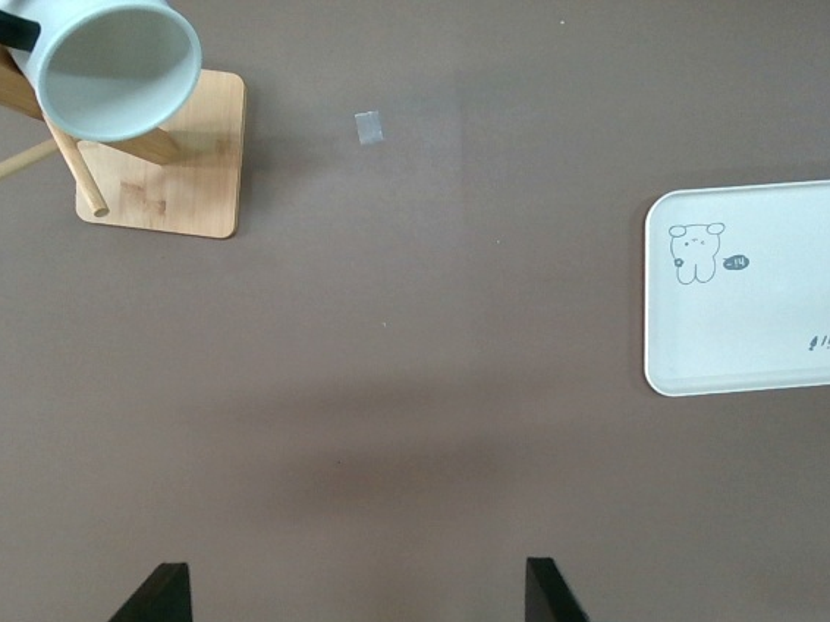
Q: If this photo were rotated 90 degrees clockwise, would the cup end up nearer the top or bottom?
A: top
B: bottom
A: A
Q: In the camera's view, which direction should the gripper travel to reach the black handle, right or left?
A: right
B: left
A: B
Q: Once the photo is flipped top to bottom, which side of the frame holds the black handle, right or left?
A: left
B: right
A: A
